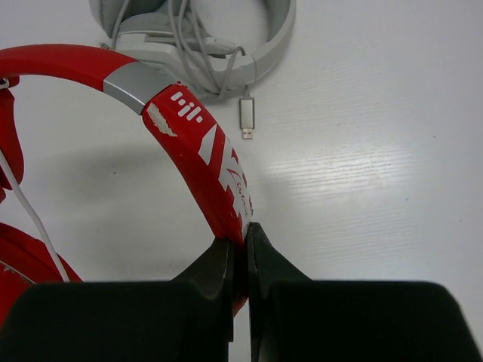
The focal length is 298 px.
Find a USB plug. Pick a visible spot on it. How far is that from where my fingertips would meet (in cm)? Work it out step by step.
Where the fingertips would meet: at (241, 227), depth ≈ 14.9 cm
USB plug: at (247, 116), depth ≈ 34.4 cm
Ahead = object depth − fingertip depth = 34.4 − 14.9 = 19.5 cm
Right of the fingertips ≈ 0.3 cm
Down from the fingertips ≈ -10.0 cm
Distance = √(ahead² + right² + down²) = √(19.5² + 0.3² + (-10.0)²) = 21.9 cm
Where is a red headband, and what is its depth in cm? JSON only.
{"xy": [202, 148], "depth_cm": 10.1}
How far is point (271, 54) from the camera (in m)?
0.30
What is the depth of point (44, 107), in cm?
38.1
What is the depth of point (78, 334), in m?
0.03
